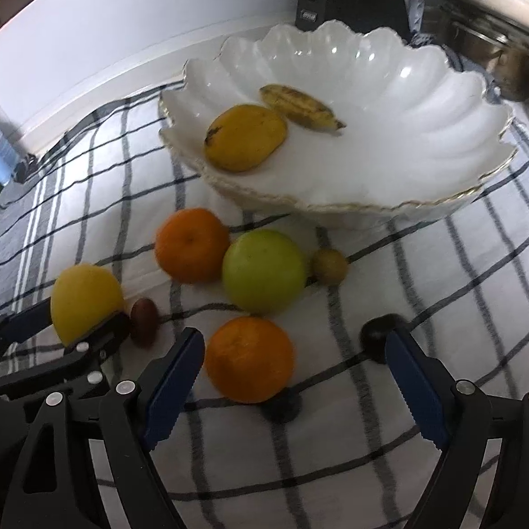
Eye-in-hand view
### Would the small banana seen at (298, 106) need a longer hook than the green fruit seen at (263, 265) to pull it in to the camera?
Yes.

### If this scene were split into depth-ordered layers for compositing, would the layer for the green fruit seen at (263, 265) sit above the layer for the small banana seen at (298, 106)?
Yes.

